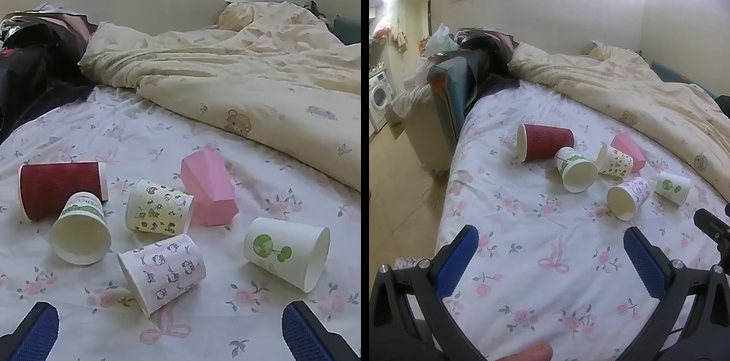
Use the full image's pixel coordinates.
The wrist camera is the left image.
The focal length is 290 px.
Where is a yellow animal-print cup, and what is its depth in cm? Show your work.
Pixel: (158, 208)
Edges: (126, 204), (192, 213)
Span in pixels = √((192 - 126)² + (213 - 204)²) = 67 px
Real span ≈ 7.8 cm
Distance from the camera = focal length × real span / span in pixels = 290 × 7.8 / 67 = 33.8 cm
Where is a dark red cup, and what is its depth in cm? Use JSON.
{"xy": [62, 189], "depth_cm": 38.1}
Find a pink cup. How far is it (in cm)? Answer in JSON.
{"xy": [210, 187], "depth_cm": 35.8}
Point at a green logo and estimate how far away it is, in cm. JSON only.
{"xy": [287, 250], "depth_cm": 26.1}
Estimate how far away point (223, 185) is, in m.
0.36
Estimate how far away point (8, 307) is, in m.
0.30
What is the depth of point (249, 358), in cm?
23.8
